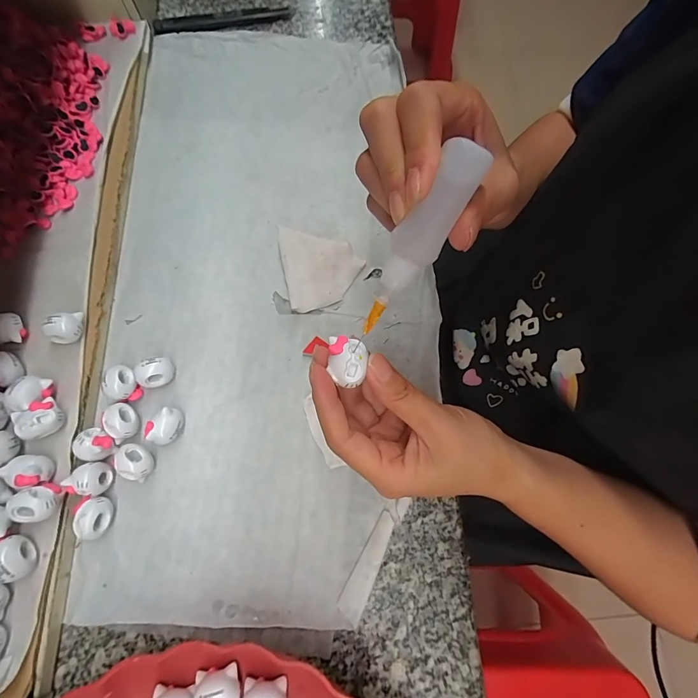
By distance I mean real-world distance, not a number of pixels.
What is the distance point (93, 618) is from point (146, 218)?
0.965ft

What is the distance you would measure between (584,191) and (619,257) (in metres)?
0.05

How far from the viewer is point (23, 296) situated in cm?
28.7

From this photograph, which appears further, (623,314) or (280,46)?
(280,46)

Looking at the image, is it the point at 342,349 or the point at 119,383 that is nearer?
the point at 342,349

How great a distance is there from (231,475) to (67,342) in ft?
0.49

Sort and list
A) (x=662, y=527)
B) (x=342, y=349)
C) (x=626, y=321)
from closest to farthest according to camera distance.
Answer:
1. (x=342, y=349)
2. (x=626, y=321)
3. (x=662, y=527)

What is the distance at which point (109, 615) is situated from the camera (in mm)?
234

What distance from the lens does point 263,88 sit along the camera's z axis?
1.196ft

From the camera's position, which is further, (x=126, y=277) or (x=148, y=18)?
(x=148, y=18)

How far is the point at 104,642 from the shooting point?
0.774 ft

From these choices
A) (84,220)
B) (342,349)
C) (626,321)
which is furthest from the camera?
(84,220)

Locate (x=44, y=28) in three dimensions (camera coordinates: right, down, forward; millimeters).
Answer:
(-270, -285, 333)

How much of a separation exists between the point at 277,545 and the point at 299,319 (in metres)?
0.16

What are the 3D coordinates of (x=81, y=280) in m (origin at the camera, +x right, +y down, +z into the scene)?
(-0.204, -0.052, 0.287)

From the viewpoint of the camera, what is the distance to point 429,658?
0.24m

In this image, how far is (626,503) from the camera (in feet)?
0.79

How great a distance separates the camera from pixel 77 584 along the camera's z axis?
24.0cm

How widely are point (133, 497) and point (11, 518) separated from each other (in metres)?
0.06

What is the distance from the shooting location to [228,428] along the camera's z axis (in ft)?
0.89

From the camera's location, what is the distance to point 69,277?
0.29 m

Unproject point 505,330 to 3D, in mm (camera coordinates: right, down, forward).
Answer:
(127, -15, 304)

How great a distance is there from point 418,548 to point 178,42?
1.691 feet
